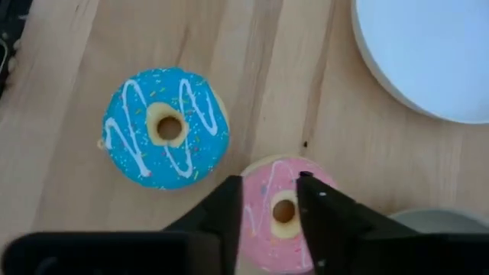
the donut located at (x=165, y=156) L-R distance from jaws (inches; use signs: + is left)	+2.4
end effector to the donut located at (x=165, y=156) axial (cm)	4.7
